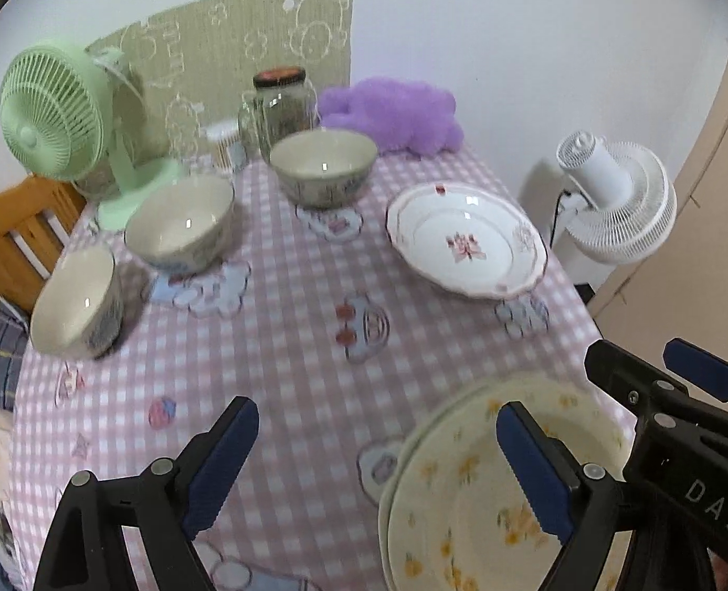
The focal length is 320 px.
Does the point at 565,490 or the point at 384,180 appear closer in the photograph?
the point at 565,490

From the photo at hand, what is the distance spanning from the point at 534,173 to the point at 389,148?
424 mm

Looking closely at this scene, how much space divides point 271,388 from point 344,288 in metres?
0.118

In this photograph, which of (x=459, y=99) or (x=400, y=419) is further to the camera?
(x=459, y=99)

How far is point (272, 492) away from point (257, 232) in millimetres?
273

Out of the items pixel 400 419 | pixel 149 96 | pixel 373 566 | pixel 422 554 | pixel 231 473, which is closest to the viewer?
pixel 231 473

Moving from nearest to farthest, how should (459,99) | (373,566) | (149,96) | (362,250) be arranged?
(373,566) → (362,250) → (149,96) → (459,99)

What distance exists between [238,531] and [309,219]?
325mm

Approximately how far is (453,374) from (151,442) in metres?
0.266

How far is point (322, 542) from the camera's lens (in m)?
0.176

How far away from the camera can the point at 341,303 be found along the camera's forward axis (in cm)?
29.8

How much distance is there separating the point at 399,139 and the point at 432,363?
0.339m

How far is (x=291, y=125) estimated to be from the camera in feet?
1.305

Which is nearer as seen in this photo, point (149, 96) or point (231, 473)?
point (231, 473)

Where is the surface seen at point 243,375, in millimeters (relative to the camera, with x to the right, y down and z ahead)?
(-102, 66, 252)

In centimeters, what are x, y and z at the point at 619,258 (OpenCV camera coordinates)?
(49.3, -7.9, 48.1)

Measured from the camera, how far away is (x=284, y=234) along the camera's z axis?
0.351m

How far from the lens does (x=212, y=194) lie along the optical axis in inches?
12.28

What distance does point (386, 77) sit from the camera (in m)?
0.421

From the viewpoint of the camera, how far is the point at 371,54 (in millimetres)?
411

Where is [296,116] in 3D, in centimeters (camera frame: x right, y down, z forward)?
(-9.5, -24.8, 39.0)

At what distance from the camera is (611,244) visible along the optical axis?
1.560ft

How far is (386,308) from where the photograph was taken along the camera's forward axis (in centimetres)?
29.6
